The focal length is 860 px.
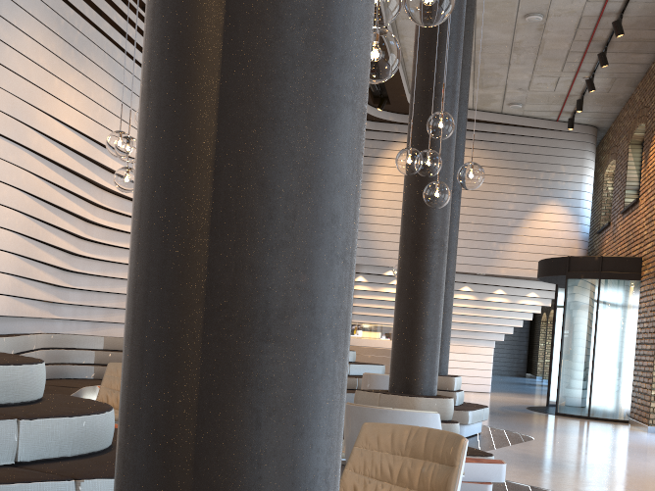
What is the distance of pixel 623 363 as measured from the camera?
47.1ft

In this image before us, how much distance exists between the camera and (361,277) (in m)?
19.2

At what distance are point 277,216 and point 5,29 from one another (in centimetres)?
651

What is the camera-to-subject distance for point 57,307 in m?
9.79

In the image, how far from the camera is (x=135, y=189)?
140 centimetres

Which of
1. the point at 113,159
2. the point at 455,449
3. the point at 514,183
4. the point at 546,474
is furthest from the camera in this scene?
the point at 514,183

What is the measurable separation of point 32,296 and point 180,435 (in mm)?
7507

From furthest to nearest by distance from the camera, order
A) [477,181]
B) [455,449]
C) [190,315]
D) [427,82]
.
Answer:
1. [427,82]
2. [477,181]
3. [455,449]
4. [190,315]

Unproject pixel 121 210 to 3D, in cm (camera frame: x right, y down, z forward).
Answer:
(-236, -39, 998)

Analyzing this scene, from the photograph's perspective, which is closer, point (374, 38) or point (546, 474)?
point (374, 38)

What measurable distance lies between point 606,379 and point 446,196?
1020 cm

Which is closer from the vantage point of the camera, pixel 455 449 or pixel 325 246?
pixel 325 246

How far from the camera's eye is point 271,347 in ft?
4.17

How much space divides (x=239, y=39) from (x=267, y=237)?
0.29 meters

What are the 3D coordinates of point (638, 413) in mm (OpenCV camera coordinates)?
(4931, 2646, 13504)

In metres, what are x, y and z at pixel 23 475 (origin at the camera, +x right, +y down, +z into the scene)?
(-1.06, 0.80, 2.93)

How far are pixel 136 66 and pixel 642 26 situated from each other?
8071 mm

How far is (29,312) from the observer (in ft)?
27.4

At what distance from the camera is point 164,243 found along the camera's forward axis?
51.5 inches

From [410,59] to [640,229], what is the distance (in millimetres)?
5034

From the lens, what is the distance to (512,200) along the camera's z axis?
19.3 metres

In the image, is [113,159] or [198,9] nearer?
[198,9]

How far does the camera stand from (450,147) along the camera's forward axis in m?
6.73
